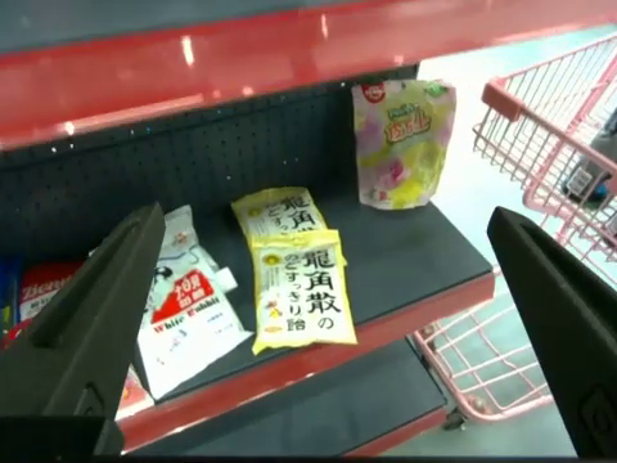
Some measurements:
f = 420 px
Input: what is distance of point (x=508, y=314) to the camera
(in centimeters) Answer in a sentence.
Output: From the lens, point (x=508, y=314) is about 119.6 centimeters away.
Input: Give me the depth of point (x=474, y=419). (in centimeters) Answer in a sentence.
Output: Point (x=474, y=419) lies at roughly 86.4 centimeters from the camera.
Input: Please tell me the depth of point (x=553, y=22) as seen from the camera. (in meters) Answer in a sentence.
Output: From the viewpoint of this photo, point (x=553, y=22) is 0.307 meters away.
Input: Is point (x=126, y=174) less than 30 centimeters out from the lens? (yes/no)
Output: No
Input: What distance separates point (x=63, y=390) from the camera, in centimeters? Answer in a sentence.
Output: From the viewpoint of this photo, point (x=63, y=390) is 7.0 centimeters away.
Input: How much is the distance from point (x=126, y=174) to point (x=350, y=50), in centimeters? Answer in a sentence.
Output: A straight line from point (x=126, y=174) to point (x=350, y=50) would be 44.3 centimeters long.
